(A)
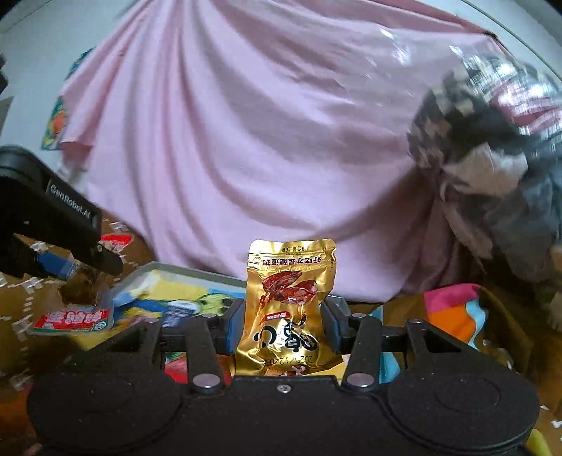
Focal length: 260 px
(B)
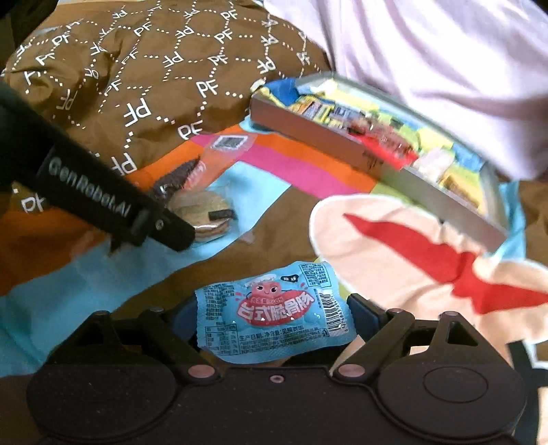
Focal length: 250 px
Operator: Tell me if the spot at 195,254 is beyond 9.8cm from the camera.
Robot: Yes
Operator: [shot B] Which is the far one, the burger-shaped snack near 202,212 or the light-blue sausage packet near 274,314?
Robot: The burger-shaped snack
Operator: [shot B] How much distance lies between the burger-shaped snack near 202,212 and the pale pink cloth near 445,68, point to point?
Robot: 50cm
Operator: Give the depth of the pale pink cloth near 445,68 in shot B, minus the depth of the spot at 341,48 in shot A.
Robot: -12cm
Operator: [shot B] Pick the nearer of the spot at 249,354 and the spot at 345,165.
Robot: The spot at 249,354
